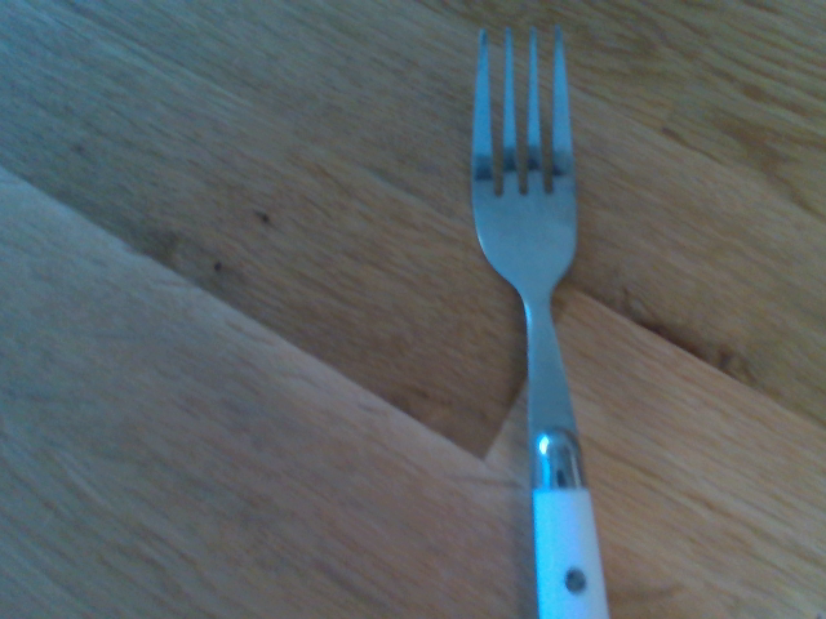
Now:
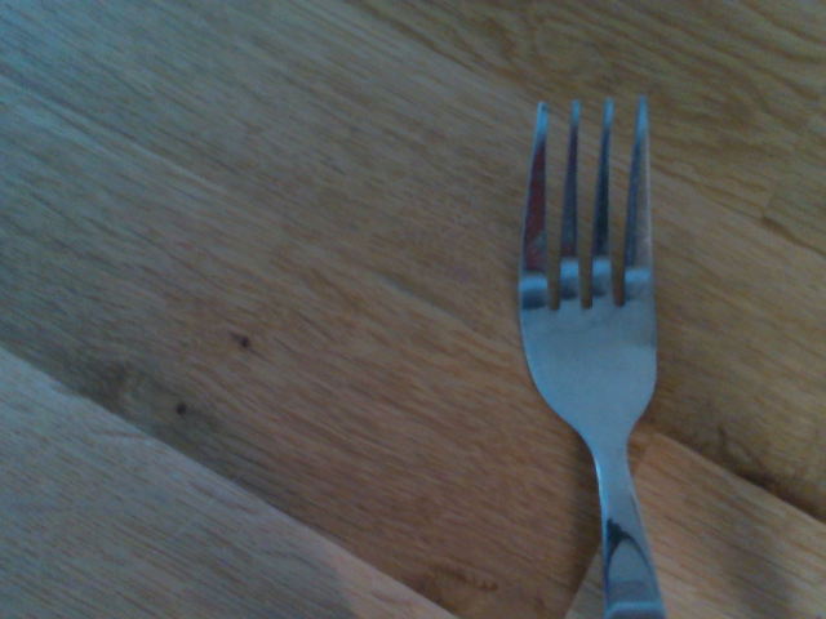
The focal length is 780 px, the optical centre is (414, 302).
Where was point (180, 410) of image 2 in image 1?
[217, 267]
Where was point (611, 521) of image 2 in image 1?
[535, 349]
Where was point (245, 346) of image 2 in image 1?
[265, 221]
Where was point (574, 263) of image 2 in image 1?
[514, 161]
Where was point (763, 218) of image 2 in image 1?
[666, 129]
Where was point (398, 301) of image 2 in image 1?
[381, 190]
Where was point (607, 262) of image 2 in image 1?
[539, 159]
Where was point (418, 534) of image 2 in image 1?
[393, 360]
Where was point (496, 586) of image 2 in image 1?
[450, 398]
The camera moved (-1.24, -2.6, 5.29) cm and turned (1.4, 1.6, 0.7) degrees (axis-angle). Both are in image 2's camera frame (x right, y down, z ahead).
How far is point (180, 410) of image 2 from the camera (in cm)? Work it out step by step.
Match in image 1: (217, 267)
Lens distortion: small
Corrected for the turn = (217, 267) rotated by (-1.4, -1.6, -0.7) degrees = (194, 288)
Shift in y = 288 - 410 = -122 px
Pixels from centre = 288 - 302 = -14 px
Depth = (focal length * move down - pixels from centre * move ahead) / shift = (780 * (-2.6) - (-14) * 5.29) / (-122) = (-2028 - (-74.06)) / (-122) = -1953.94 / (-122) = 16.0 cm
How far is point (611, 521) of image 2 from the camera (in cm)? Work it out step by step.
Match in image 1: (535, 349)
Lens distortion: small
Corrected for the turn = (535, 349) rotated by (-1.4, -1.6, -0.7) degrees = (514, 367)
Shift in y = 367 - 521 = -154 px
Pixels from centre = 367 - 302 = 65 px
Depth = (focal length * move down - pixels from centre * move ahead) / shift = (780 * (-2.6) - 65 * 5.29) / (-154) = (-2028 - 343.85) / (-154) = -2371.85 / (-154) = 15.4 cm
